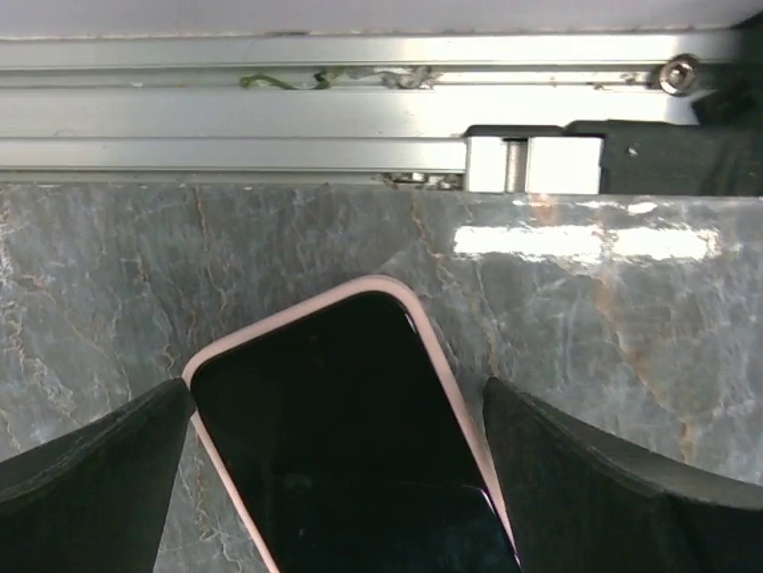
- In which direction and by how much should the end effector translate sideways to align with the phone at (344, 448)?
- Right 0.3 centimetres
